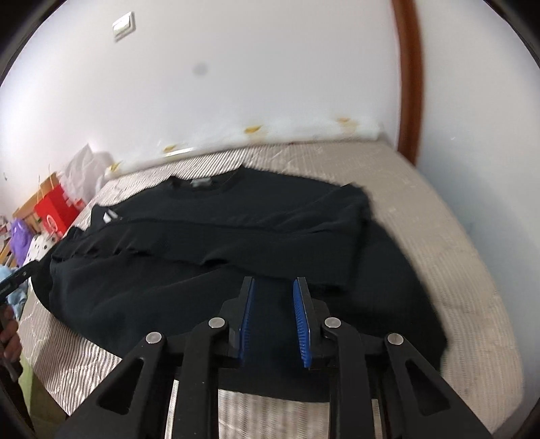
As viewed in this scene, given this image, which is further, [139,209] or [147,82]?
[147,82]

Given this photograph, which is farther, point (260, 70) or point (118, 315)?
point (260, 70)

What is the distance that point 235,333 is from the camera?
7.4 centimetres

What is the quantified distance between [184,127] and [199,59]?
0.217 m

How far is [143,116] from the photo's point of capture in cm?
48.9

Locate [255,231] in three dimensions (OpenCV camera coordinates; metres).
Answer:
(-0.021, 0.004, 0.252)

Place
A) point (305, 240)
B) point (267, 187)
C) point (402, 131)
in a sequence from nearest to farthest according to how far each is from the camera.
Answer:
point (305, 240)
point (267, 187)
point (402, 131)

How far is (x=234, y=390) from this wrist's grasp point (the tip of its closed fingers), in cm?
10.6

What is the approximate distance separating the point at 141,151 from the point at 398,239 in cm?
75.0

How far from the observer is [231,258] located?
0.221 m

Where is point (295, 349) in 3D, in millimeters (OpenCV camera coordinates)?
(19, 101, 151)

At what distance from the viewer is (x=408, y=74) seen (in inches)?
14.14

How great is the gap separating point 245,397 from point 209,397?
13.1cm

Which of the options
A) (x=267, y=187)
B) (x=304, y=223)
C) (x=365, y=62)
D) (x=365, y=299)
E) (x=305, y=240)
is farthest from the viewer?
(x=365, y=62)

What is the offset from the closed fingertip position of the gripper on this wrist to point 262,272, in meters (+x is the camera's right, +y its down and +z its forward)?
(-0.012, 0.009, 0.078)

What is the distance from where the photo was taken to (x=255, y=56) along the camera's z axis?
1.319 ft

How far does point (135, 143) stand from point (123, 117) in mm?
109

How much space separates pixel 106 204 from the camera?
17.17 inches

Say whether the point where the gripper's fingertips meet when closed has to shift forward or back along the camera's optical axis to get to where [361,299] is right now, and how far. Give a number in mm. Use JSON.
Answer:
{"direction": "forward", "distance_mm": 44}

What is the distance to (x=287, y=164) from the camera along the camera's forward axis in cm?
41.8

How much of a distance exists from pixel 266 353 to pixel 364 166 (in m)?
0.384

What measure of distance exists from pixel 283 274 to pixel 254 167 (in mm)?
287

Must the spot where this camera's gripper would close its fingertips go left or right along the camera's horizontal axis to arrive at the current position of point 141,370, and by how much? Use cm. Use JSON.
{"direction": "left", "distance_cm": 5.0}

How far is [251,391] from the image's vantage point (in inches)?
5.14

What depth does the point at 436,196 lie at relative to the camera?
29.3 centimetres

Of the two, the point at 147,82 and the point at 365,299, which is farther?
the point at 147,82

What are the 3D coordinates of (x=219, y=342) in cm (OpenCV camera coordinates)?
(-2.1, 4.5, 7.0)
